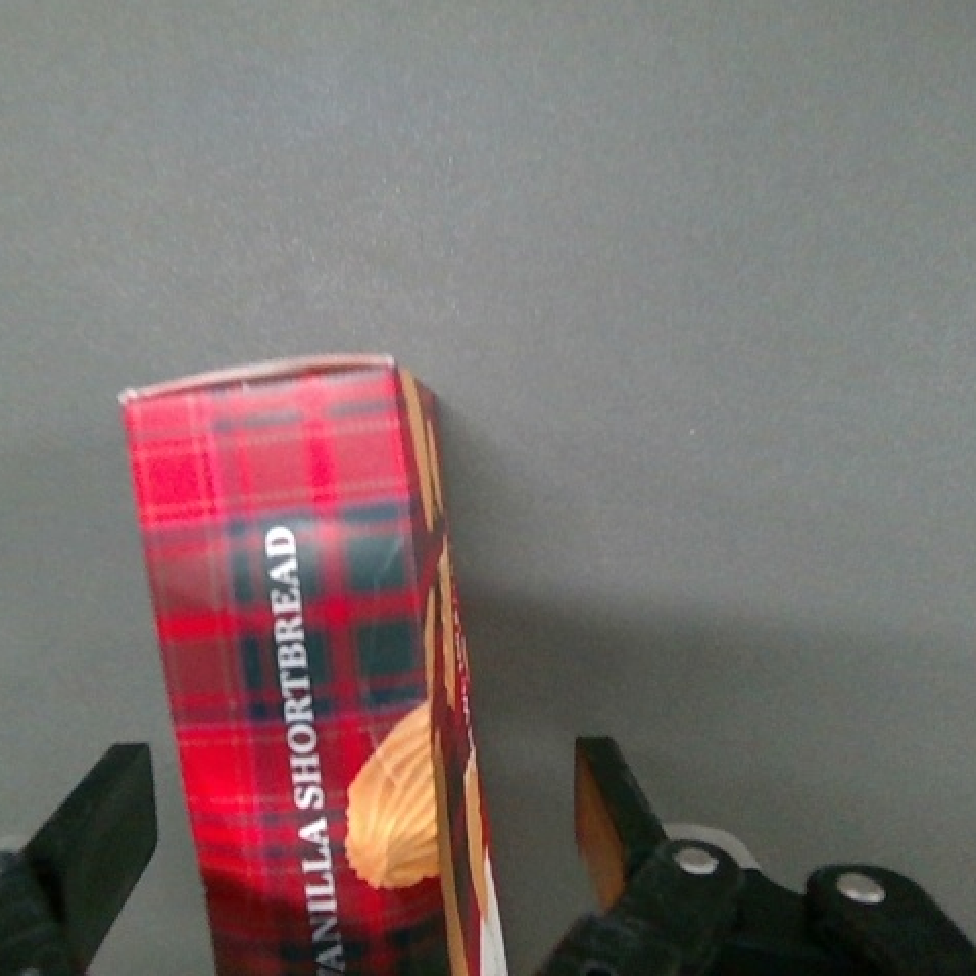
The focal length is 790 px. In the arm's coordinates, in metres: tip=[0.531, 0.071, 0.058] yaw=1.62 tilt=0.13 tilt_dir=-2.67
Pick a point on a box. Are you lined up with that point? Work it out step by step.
Box: pixel (305, 670)
Going straight down, the gripper lands at: (357, 750)
Gap right in the image ≈ -0.002 m
Gap up in the image ≈ 0.030 m
Image right, in the arm's axes = (cos(yaw), sin(yaw)) = (cos(1.62), sin(1.62)) = (-0.049, 0.999)
Image up, in the arm's axes = (-sin(yaw), cos(yaw)) = (-0.999, -0.049)
Move = gap right × image right + gap up × image up = -0.002 × (-0.049, 0.999) + 0.030 × (-0.999, -0.049) = (-0.030, -0.003) m
Goal = tip + move = (0.531, 0.071) + (-0.030, -0.003) = (0.501, 0.068) m
Length of the move = √((-0.030)² + (-0.003)²) = 0.030 m
Lined up (within 0.02 m)? 0.030 ≥ 0.02, so no
